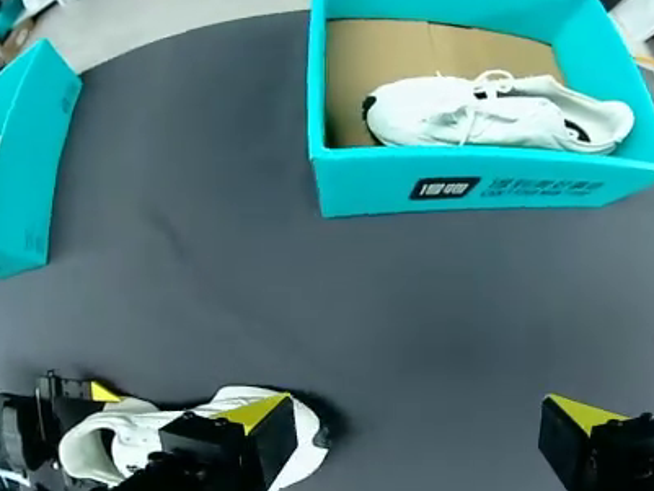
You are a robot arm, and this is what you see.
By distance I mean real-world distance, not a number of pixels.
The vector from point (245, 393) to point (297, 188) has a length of 218 mm.
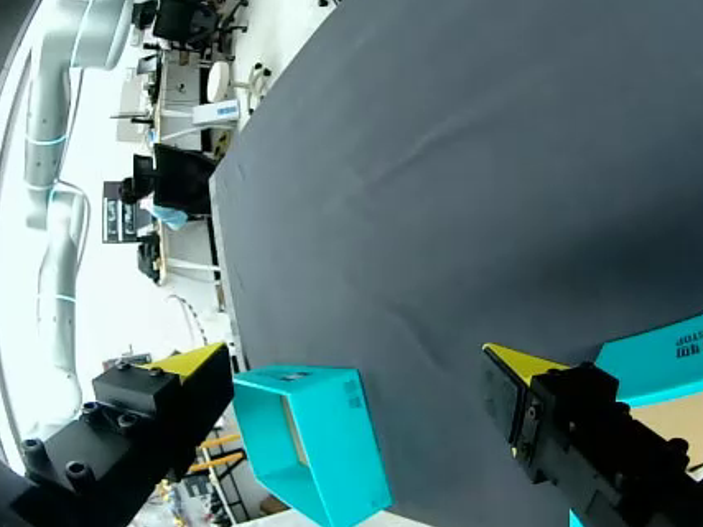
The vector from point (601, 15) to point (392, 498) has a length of 805 mm.
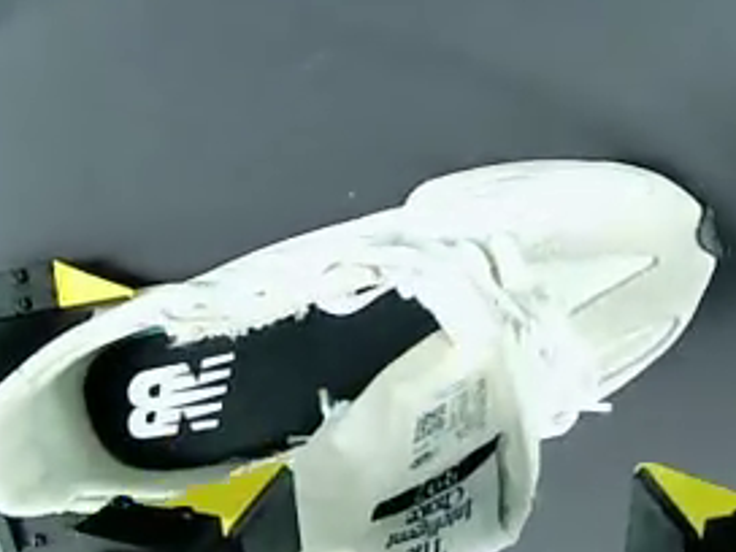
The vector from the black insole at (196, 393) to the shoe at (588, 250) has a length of 163 mm.
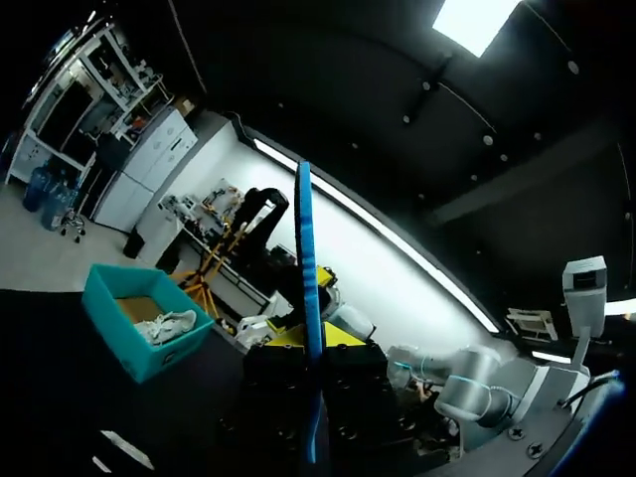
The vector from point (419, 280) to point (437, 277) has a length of 337 mm.
